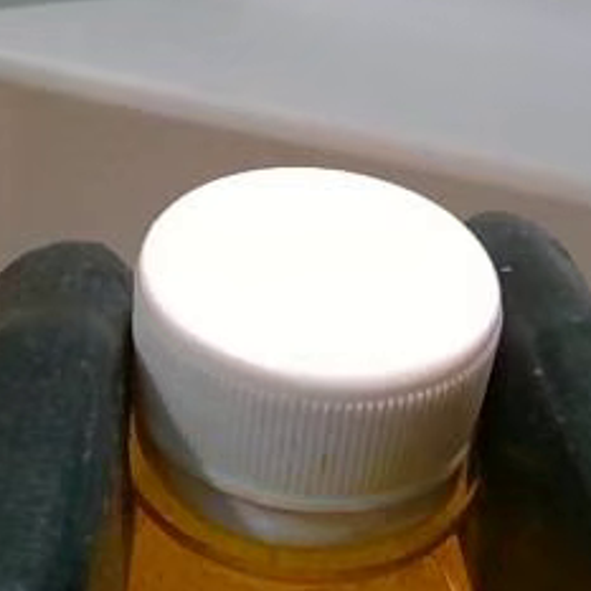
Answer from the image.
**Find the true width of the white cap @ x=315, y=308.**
25 mm

